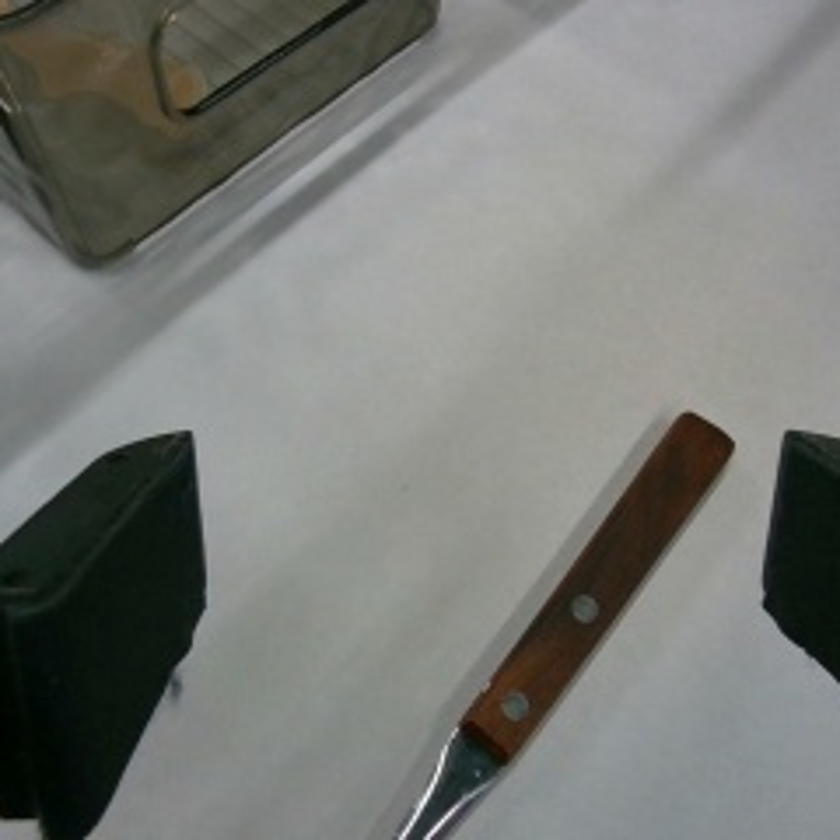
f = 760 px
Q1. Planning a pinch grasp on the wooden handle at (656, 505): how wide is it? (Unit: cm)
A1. 1.5

